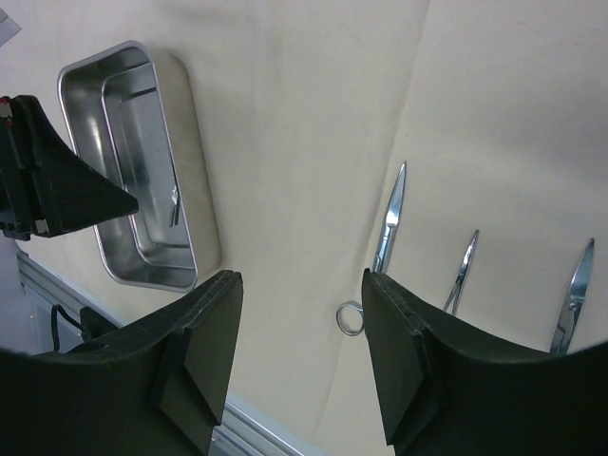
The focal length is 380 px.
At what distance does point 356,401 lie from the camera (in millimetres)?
353

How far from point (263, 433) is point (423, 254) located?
0.308 meters

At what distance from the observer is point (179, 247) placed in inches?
16.74

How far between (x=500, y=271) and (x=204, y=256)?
10.14 inches

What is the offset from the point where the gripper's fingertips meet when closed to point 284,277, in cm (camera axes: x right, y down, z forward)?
(-1.4, 3.0, 20.7)

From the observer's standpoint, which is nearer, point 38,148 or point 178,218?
point 38,148

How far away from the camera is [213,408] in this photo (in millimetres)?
107

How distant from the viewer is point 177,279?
398 mm

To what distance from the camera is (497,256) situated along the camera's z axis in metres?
0.254

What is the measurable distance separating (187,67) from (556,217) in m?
0.324

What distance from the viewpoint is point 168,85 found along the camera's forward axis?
330 millimetres

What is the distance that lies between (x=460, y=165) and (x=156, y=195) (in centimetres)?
32.0

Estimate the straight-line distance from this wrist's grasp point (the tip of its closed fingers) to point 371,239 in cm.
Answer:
16.1

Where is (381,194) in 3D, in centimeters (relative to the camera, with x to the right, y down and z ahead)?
(6.0, -2.5, 28.5)

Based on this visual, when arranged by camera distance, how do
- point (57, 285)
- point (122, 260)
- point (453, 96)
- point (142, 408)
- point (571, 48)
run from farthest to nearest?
point (57, 285), point (122, 260), point (453, 96), point (571, 48), point (142, 408)

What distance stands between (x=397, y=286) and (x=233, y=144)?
26.3cm

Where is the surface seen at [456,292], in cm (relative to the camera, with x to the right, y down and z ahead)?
(11.4, 4.8, 27.6)

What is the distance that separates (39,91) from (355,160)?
45.4 cm

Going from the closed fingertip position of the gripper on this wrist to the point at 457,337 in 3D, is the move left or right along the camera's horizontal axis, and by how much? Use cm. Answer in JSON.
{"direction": "right", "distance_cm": 3.6}

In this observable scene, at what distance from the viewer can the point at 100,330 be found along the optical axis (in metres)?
0.569

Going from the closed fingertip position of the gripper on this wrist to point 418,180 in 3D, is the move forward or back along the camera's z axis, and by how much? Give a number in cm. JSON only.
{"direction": "forward", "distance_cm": 11.9}

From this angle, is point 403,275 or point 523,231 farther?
point 403,275

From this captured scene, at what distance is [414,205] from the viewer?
274 millimetres

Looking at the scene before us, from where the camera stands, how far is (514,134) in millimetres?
230

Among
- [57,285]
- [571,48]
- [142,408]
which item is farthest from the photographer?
[57,285]

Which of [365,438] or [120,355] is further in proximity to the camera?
[365,438]

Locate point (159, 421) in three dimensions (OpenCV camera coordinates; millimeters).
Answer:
(-27, 36, 69)
